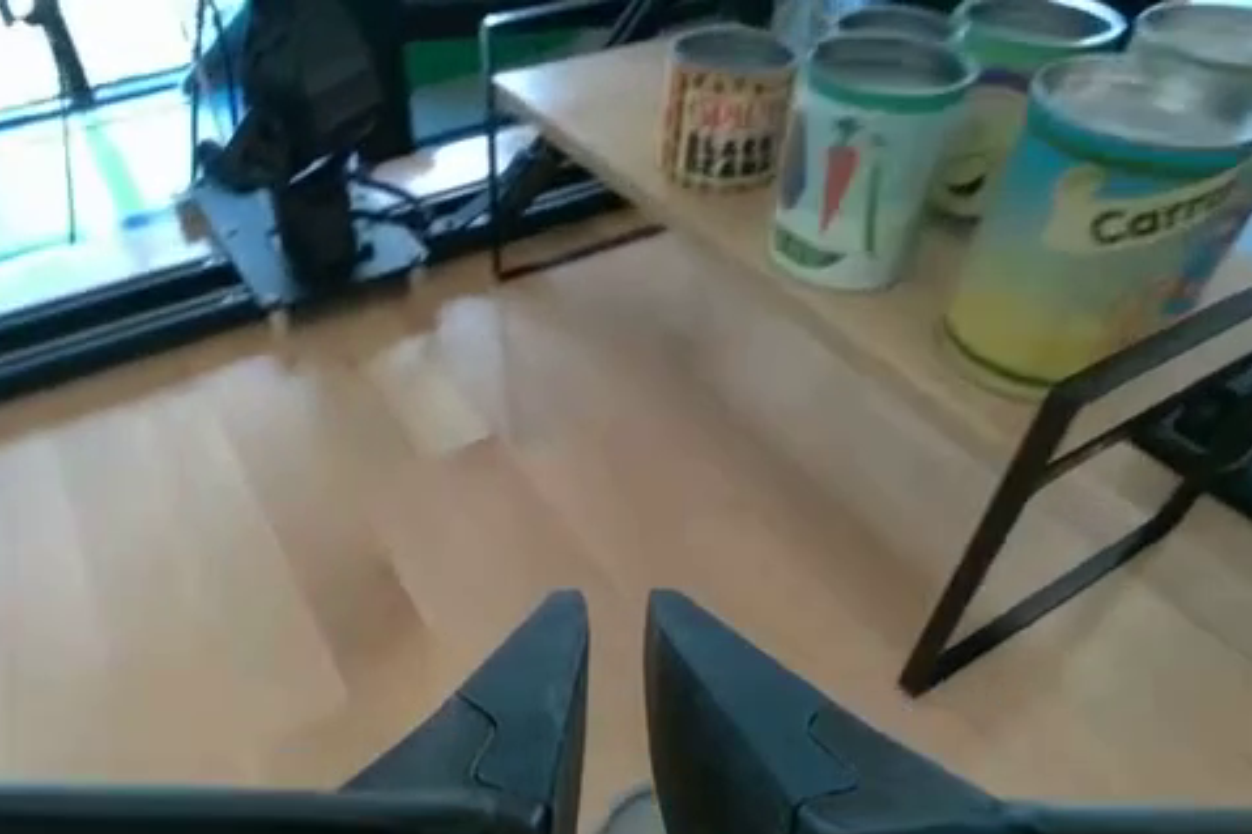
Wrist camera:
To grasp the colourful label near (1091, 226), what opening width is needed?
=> I'd say 0.066 metres.
